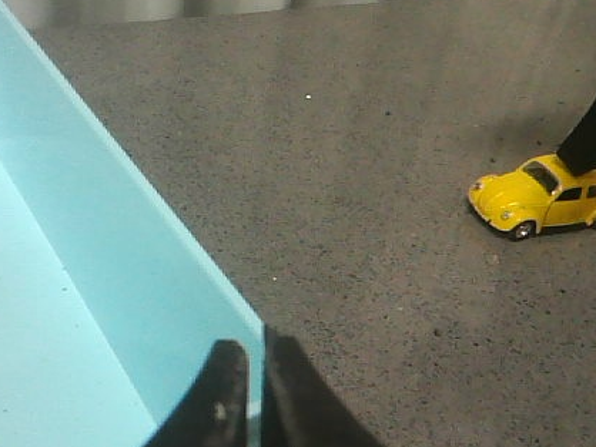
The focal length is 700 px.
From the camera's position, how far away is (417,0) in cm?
79.9

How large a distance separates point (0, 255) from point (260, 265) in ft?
0.45

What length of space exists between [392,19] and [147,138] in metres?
0.37

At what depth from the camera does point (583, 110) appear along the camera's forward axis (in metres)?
0.65

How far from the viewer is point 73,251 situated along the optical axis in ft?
1.09

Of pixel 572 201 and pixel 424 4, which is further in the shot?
pixel 424 4

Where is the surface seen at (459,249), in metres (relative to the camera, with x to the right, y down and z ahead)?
(0.100, 0.016, 0.446)

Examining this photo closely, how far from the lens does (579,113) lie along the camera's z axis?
2.101 feet

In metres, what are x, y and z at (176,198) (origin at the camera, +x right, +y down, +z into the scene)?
(-0.075, -0.015, 0.430)

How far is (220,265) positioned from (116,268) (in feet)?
0.34

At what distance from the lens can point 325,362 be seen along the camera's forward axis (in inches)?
13.76

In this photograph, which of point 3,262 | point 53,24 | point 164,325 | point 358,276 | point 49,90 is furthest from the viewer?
point 53,24

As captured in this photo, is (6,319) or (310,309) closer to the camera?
(6,319)

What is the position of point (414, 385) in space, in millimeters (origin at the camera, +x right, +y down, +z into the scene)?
(57, 79, 350)

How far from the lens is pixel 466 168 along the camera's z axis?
0.53m

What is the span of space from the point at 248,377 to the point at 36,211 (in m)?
0.30

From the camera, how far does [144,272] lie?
0.27 m

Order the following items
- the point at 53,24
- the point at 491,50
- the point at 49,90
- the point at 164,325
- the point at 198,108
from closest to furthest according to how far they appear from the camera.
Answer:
the point at 164,325 → the point at 49,90 → the point at 198,108 → the point at 53,24 → the point at 491,50

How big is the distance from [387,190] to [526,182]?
88 mm

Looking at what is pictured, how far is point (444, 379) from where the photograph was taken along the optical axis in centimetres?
35.7

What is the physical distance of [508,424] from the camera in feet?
1.12

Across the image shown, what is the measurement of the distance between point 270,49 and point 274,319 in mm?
336

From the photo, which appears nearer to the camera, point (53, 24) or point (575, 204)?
point (575, 204)
